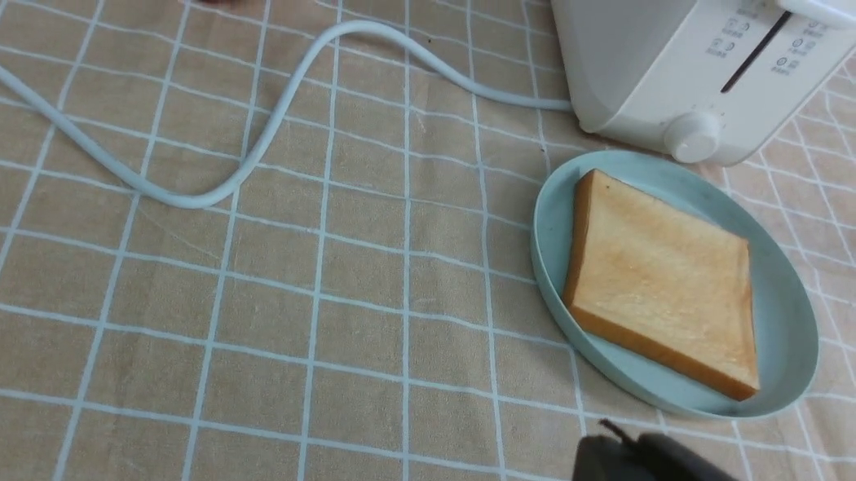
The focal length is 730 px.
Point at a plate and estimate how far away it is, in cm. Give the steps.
Location: (787, 325)
Edge pixels: (546, 179), (796, 400)
Apparent span = sqrt((796 - 546)^2 + (400 - 179)^2) = 334 px
Real span: about 18.5 cm
Distance from the camera = focal length * real span / apparent span = 730 * 18.5 / 334 = 40.4 cm
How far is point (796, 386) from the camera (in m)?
0.412
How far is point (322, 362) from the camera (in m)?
0.353
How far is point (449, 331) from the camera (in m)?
0.390
